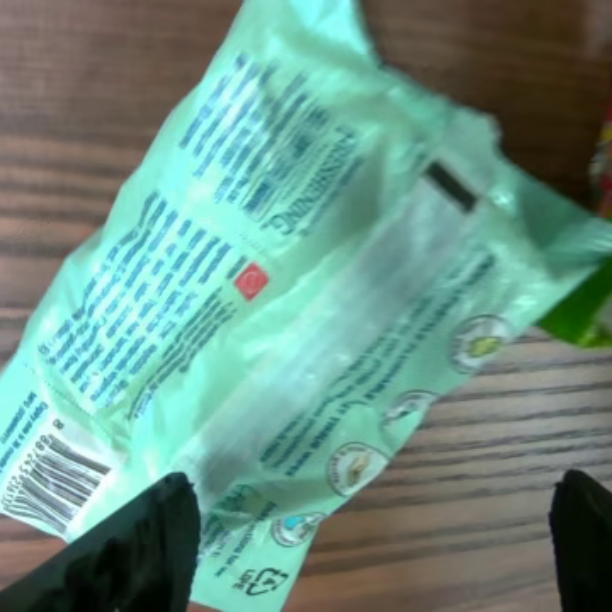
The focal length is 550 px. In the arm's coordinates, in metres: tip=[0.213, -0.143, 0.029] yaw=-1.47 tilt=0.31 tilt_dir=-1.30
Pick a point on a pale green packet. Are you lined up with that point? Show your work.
Pale green packet: at (330, 249)
Where the gripper would land: (350, 449)
Gap right in the image ≈ -0.001 m
Gap up in the image ≈ 0.039 m
Image right, in the arm's axes = (cos(yaw), sin(yaw)) = (cos(-1.47), sin(-1.47)) = (0.101, -0.995)
Image up, in the arm's axes = (-sin(yaw), cos(yaw)) = (0.995, 0.101)
Move = gap right × image right + gap up × image up = -0.001 × (0.101, -0.995) + 0.039 × (0.995, 0.101) = (0.039, 0.005) m
Goal = tip + move = (0.213, -0.143) + (0.039, 0.005) = (0.252, -0.138) m
Length of the move = √(0.039² + 0.005²) = 0.039 m
Lined up (within 0.02 m)? 0.039 ≥ 0.02, so no
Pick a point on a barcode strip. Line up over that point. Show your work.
Barcode strip: at (58, 476)
Where the gripper would land: (350, 449)
Gap right in the image ≈ -0.058 m
Gap up in the image ≈ -0.010 m
Image right, in the arm's axes = (cos(yaw), sin(yaw)) = (cos(-1.47), sin(-1.47)) = (0.101, -0.995)
Image up, in the arm's axes = (-sin(yaw), cos(yaw)) = (0.995, 0.101)
Move = gap right × image right + gap up × image up = -0.058 × (0.101, -0.995) + (-0.010) × (0.995, 0.101) = (-0.016, 0.057) m
Goal = tip + move = (0.213, -0.143) + (-0.016, 0.057) = (0.197, -0.086) m
Length of the move = √((-0.016)² + 0.057²) = 0.059 m
Lined up before moving (within 0.02 m)? 0.059 ≥ 0.02, so no
